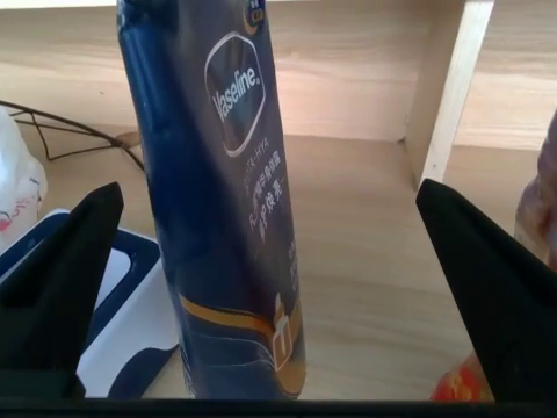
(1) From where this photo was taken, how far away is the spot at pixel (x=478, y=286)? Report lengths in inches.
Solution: 3.7 inches
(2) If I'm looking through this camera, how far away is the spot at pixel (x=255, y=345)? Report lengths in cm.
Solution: 11.6 centimeters
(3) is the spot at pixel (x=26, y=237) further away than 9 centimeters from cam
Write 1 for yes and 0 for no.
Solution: 1
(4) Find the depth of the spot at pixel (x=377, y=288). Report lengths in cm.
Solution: 26.2 centimeters
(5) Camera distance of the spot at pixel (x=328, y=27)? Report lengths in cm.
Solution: 36.9 centimeters
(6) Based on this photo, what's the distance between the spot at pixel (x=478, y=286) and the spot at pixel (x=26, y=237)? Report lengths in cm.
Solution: 21.9 centimeters
